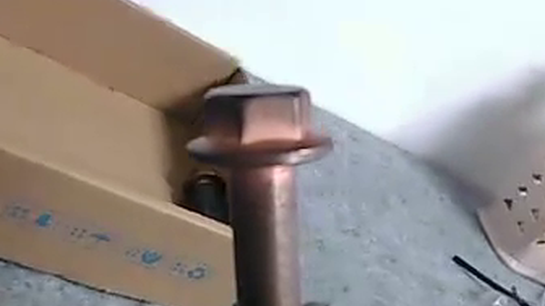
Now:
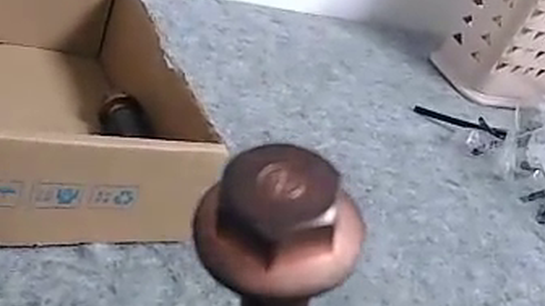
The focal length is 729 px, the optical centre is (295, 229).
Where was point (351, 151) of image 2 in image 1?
[390, 281]
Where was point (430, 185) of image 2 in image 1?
out of view
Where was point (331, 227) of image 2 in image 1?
moved
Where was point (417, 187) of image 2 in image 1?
out of view
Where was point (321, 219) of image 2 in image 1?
moved
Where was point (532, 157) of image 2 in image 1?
out of view
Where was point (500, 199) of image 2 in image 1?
out of view
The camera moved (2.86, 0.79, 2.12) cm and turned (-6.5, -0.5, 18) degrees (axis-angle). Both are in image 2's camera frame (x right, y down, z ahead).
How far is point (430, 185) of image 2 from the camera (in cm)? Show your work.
Match in image 1: out of view, so can't triangulate
Depth ≈ 40.4 cm
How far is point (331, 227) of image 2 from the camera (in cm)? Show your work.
Match in image 1: it moved, so can't triangulate
Depth ≈ 9.6 cm
